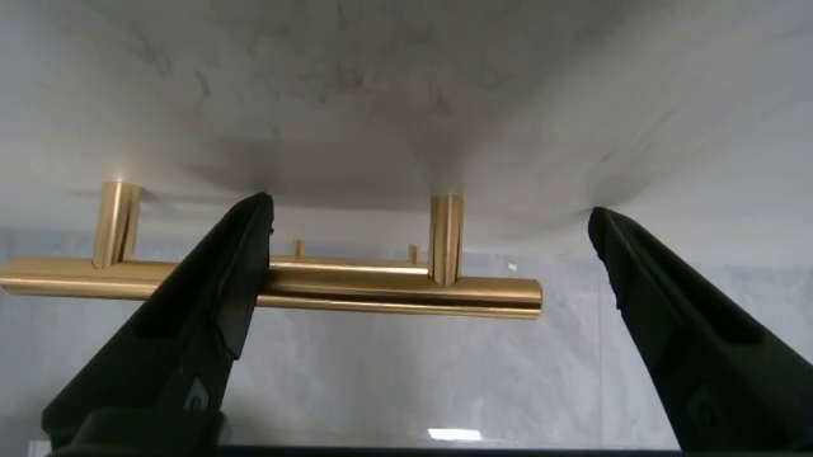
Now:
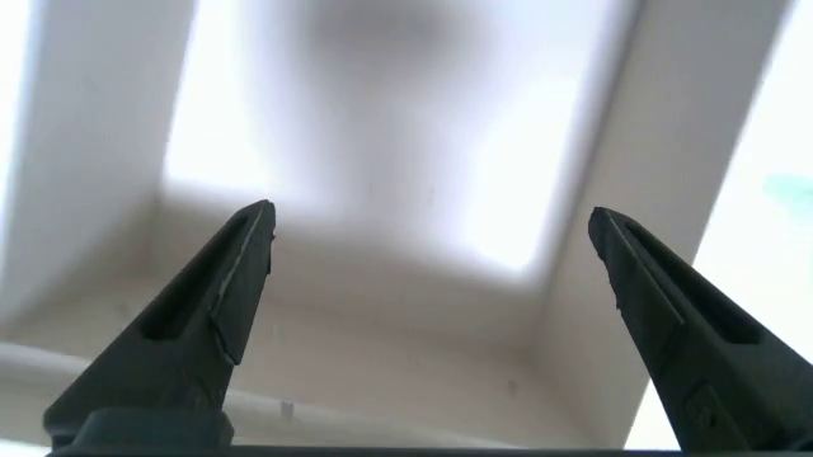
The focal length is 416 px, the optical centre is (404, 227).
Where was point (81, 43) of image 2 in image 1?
out of view
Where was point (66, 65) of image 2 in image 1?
out of view
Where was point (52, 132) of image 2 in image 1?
out of view
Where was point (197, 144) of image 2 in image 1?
out of view
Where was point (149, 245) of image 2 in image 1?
out of view
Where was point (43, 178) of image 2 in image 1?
out of view
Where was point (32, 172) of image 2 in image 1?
out of view
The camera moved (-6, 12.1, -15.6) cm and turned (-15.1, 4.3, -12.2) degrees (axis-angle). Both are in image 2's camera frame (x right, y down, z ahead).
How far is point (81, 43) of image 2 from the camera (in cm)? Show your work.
Match in image 1: out of view, so can't triangulate
Depth by eye ≈ 21.0 cm
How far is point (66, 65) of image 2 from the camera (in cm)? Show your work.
Match in image 1: out of view, so can't triangulate
Depth by eye ≈ 20.4 cm
